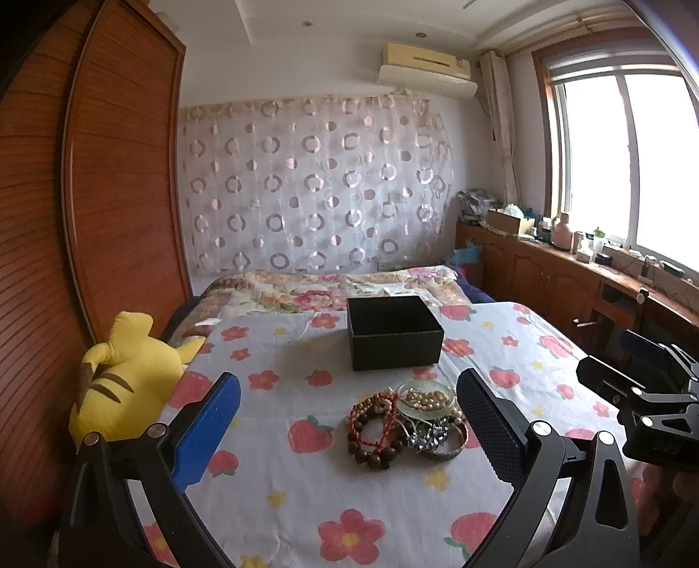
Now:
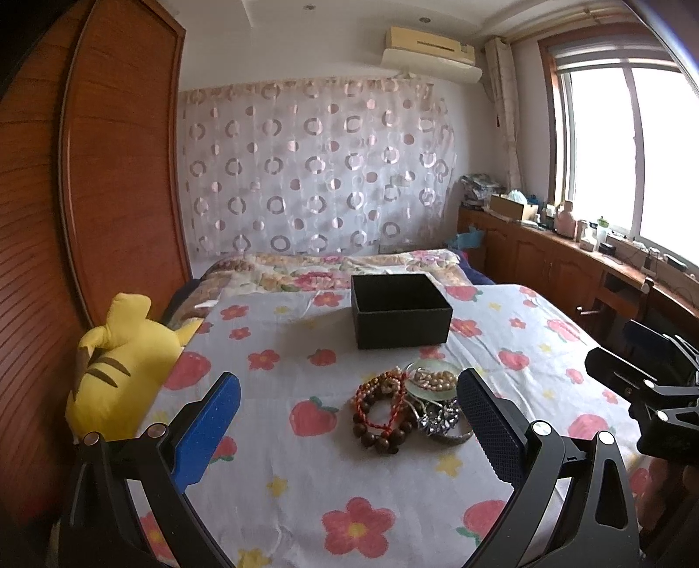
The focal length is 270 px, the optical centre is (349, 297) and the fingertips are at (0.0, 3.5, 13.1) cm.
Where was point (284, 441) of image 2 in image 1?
[283, 456]
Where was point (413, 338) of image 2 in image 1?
[406, 359]
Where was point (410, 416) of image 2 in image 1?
[400, 434]
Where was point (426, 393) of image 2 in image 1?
[416, 412]
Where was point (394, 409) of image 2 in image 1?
[386, 428]
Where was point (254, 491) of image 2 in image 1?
[255, 502]
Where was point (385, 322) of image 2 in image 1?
[379, 344]
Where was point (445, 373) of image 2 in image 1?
[436, 393]
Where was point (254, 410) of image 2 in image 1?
[254, 428]
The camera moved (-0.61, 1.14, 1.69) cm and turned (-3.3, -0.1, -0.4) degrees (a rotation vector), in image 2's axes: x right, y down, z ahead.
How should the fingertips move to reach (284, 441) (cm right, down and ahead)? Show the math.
Same point in image 1: (283, 456)
Lens distortion: too large to triangulate
Estimated depth ≈ 22.4 cm
Right of the camera ≈ -6.2 cm
Down from the camera ≈ 13.6 cm
Offset = (right, down, depth) - fingertips = (-6.2, 13.6, 22.4) - (0.0, 3.5, 13.1) = (-6.2, 10.1, 9.3) cm
Between the fingers? no
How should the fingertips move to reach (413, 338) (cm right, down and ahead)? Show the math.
Same point in image 1: (406, 359)
Lens distortion: small
Corrected for the turn = (406, 359) rotated by (3.3, 0.1, 0.4) degrees = (405, 343)
Parallax in x = 405 - 413 = -8 px, too small to triangulate
Estimated depth ≈ 34.8 cm
Right of the camera ≈ 8.6 cm
Down from the camera ≈ 5.4 cm
Offset = (right, down, depth) - fingertips = (8.6, 5.4, 34.8) - (0.0, 3.5, 13.1) = (8.6, 1.9, 21.7) cm
Between the fingers? no
